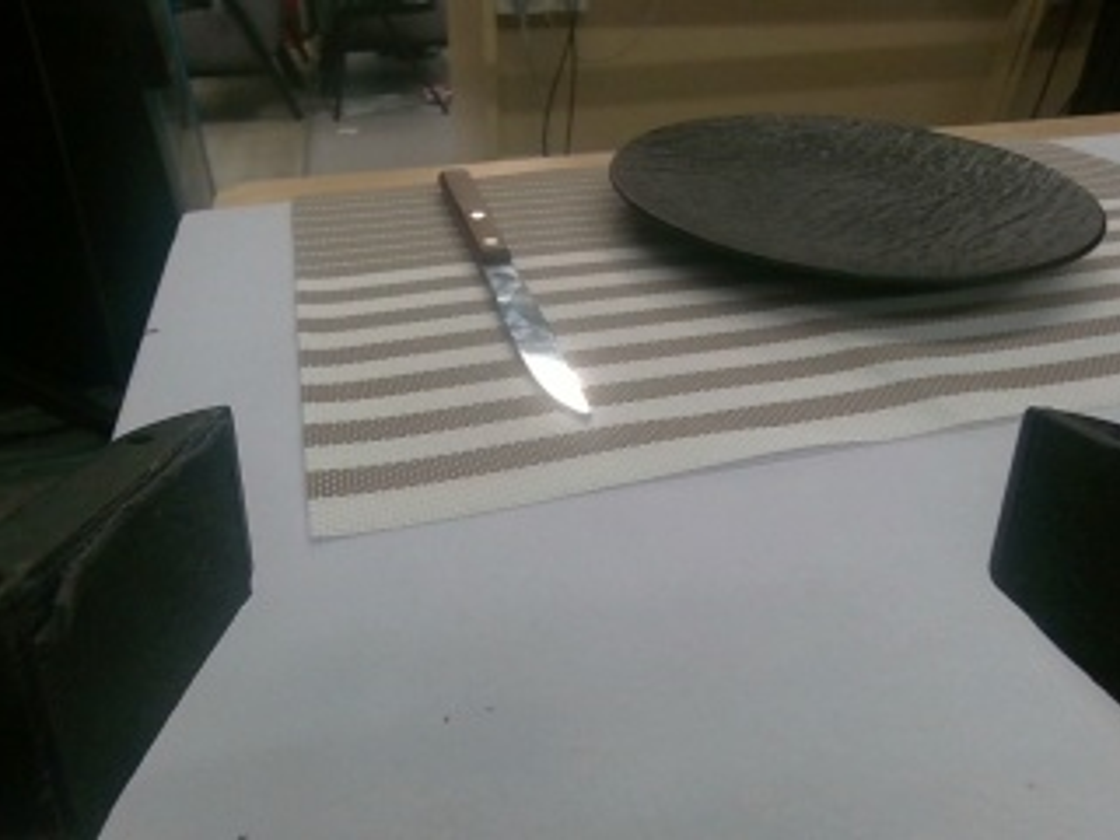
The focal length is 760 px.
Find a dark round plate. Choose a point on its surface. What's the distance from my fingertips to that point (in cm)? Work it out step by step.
Where the fingertips would meet: pixel (606, 433), depth ≈ 11.2 cm
Dark round plate: pixel (841, 197), depth ≈ 36.6 cm
Ahead = object depth − fingertip depth = 36.6 − 11.2 = 25.4 cm
Right of the fingertips ≈ 13.6 cm
Down from the fingertips ≈ -11.0 cm
Straight-line distance = √(ahead² + right² + down²) = √(25.4² + 13.6² + (-11.0)²) = 30.8 cm
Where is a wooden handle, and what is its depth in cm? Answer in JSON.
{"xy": [474, 218], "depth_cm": 33.1}
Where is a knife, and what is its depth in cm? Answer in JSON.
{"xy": [526, 323], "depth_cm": 27.4}
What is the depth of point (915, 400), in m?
0.240
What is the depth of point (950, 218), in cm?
34.1
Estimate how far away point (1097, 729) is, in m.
0.150
